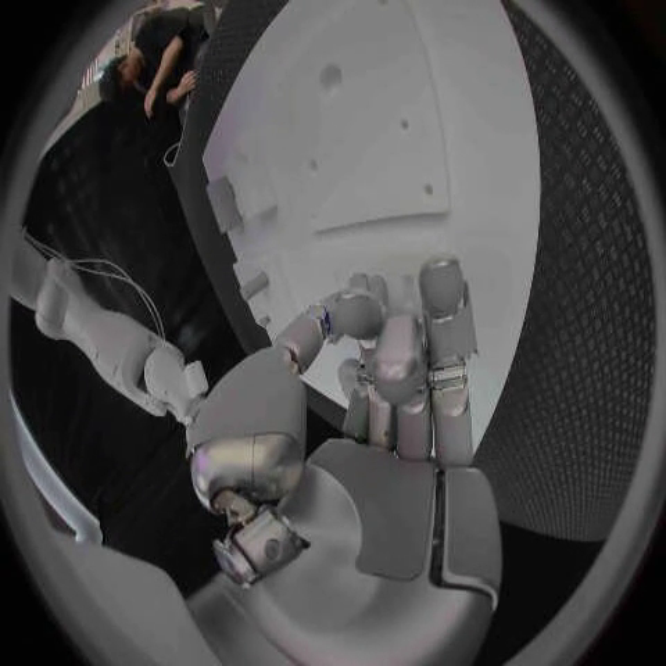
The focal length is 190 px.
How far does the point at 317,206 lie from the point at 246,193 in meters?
0.106

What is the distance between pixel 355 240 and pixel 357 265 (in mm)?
16

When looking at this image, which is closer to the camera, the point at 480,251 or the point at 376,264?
the point at 480,251

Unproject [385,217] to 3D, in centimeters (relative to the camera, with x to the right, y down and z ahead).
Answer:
(3.1, -5.7, 10.6)

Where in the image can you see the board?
(418, 126)

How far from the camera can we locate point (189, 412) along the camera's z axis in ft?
0.802

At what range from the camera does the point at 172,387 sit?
0.226 meters

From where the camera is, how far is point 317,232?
0.508 feet

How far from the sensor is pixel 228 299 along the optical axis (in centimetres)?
46.7

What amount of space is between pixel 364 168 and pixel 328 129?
0.035 meters

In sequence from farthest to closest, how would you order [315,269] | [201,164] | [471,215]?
[201,164]
[315,269]
[471,215]

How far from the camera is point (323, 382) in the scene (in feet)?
1.005

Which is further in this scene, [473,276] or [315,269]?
[315,269]

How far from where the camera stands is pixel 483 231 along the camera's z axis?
7.9cm

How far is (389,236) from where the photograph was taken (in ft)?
0.389

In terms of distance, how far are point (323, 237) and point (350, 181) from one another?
0.171 feet

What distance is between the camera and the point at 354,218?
0.120 meters

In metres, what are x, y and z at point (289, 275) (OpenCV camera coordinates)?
(-0.054, -0.053, 0.210)
